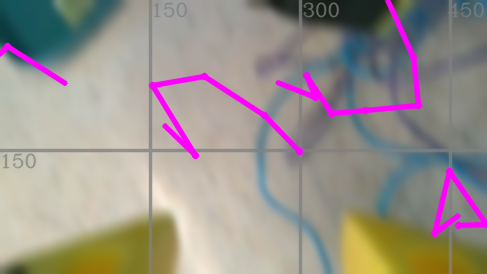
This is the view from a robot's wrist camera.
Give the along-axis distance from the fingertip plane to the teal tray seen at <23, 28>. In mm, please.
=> About 169 millimeters along the axis.
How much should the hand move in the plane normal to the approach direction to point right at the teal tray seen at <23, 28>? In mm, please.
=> 164 millimeters to the left and 12 millimeters up, then it's aligned.
